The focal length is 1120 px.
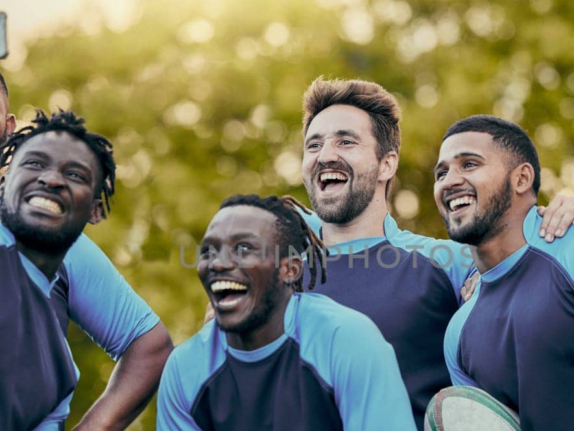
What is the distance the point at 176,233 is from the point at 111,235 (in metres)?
1.03

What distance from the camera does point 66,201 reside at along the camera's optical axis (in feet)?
16.4

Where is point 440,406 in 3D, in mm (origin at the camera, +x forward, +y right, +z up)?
(5575, 773, -961)

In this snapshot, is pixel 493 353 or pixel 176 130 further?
pixel 176 130

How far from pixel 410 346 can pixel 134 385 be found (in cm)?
153

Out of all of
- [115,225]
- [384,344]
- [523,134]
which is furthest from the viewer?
[115,225]

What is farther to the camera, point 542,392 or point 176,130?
point 176,130

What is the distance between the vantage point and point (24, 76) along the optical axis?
19.0 meters

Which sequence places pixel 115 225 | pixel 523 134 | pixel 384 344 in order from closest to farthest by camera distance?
pixel 384 344, pixel 523 134, pixel 115 225

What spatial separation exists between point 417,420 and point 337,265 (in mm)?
1025

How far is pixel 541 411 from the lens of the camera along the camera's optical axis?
17.8 ft

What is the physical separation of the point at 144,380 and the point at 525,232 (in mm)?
2233

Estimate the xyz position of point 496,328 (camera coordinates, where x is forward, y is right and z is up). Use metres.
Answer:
(5.69, 1.07, -0.58)

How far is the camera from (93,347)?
14.8 m

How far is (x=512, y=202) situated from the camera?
603 centimetres

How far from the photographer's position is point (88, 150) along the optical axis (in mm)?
5217

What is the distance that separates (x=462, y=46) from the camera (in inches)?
710

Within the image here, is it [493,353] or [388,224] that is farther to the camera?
[388,224]

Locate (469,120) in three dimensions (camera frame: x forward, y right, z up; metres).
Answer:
(6.27, 1.02, 0.53)

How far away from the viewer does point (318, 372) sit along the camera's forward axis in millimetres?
5172

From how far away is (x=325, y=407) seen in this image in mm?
5169

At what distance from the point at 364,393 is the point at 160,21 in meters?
14.4

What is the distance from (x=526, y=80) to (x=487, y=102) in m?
0.93
